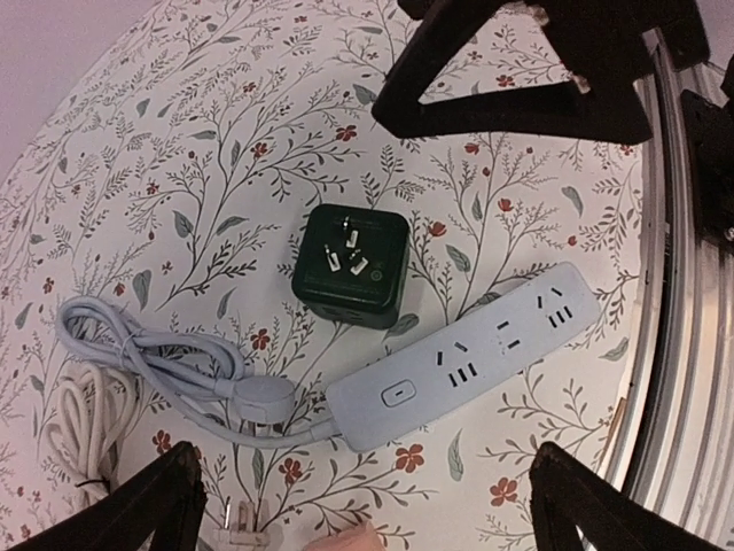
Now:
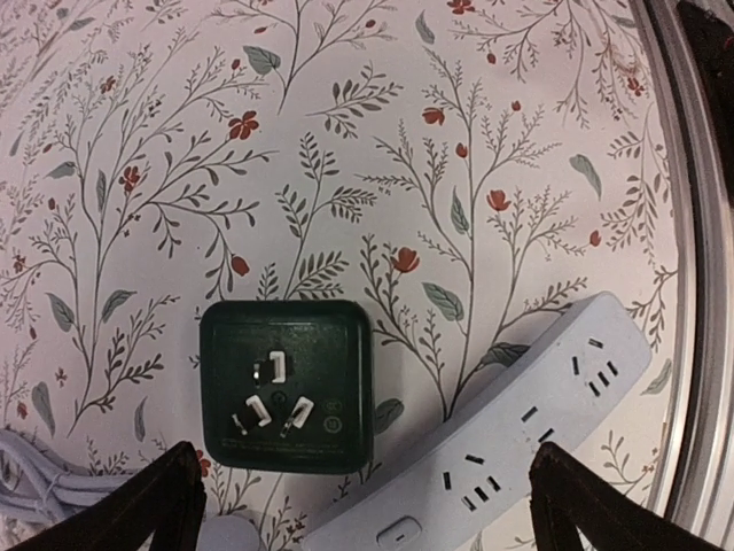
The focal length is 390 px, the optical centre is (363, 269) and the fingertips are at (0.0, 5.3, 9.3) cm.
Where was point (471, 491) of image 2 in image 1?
[455, 371]
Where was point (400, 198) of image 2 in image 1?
[441, 192]
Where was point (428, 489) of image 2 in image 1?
[425, 362]
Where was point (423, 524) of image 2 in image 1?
[417, 387]
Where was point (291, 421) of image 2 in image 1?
[352, 269]
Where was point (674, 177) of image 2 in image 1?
[646, 213]
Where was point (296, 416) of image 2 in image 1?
[356, 266]
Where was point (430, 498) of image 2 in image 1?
[425, 369]
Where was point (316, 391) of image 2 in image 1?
[371, 255]
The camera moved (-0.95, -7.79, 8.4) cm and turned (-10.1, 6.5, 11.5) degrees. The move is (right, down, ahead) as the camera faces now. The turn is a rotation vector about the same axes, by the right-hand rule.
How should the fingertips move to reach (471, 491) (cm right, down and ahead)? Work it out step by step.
Same point in image 1: (455, 371)
Lens distortion: too large to triangulate
Depth by eye ≈ 13.4 cm
Right of the camera ≈ 4.3 cm
Down from the camera ≈ 8.8 cm
From the fingertips = (right, down, depth) - fingertips = (4.3, 8.8, 13.4) - (0.0, 5.3, 9.3) = (4.3, 3.5, 4.1) cm
Is that point where the fingertips would close? no
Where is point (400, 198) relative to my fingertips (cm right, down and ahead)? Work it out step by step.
Same point in image 1: (441, 192)
Lens distortion: small
With the camera's turn undone = (441, 192) rotated by (10.1, -6.5, -11.5) degrees = (374, 109)
Disparity in y = 109 - 198 = -89 px
Pixels from centre = 109 - 269 = -160 px
Depth = (focal length · move down - pixels from centre · move ahead) / disparity = (390 · (-7.79) - (-160) · 8.4) / (-89) = (-3038.1 - (-1344)) / (-89) = -1694.1 / (-89) = 19.0 cm
Right of the camera = (x - centre x) · depth / focal length = (400 - 363) · 19.0 / 390 = 1.8 cm
Down from the camera = (y - centre y) · depth / focal length = (198 - 269) · 19.0 / 390 = -3.5 cm
From the fingertips = (right, down, depth) - fingertips = (1.8, -3.5, 19.0) - (0.0, 5.3, 9.3) = (1.8, -8.8, 9.7) cm
Is that point where the fingertips would close? no
